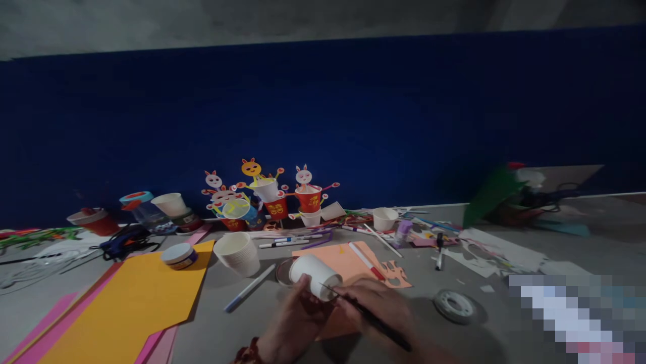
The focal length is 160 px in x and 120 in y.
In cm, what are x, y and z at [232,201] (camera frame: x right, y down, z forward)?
(-21.1, 6.0, 39.9)

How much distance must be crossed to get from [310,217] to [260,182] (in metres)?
0.196

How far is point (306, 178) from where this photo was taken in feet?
1.500

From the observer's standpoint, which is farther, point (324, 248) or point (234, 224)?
point (234, 224)

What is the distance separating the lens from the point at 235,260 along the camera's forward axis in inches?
12.77

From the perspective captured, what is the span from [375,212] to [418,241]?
0.463 feet

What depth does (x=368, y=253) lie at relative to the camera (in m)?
0.410

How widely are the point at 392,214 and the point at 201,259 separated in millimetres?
560

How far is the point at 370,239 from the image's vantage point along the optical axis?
452 mm

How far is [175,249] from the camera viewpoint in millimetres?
396

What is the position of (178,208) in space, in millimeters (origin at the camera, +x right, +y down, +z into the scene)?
(-422, 100, 490)

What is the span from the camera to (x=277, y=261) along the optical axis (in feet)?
1.314

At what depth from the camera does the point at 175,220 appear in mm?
512

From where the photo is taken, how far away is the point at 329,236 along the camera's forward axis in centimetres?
47.5

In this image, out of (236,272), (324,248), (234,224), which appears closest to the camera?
(236,272)

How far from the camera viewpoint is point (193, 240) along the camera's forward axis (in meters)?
0.499

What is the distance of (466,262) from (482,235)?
0.139 m

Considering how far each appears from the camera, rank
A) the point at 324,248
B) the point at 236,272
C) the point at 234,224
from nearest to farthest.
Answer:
the point at 236,272 → the point at 324,248 → the point at 234,224

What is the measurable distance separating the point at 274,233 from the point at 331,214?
194mm

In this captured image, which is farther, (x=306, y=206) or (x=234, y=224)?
(x=234, y=224)

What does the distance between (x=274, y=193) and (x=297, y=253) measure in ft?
0.724

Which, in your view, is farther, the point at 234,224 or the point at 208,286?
the point at 234,224

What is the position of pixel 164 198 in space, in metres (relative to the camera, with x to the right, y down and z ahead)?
(-0.457, 0.057, 0.481)
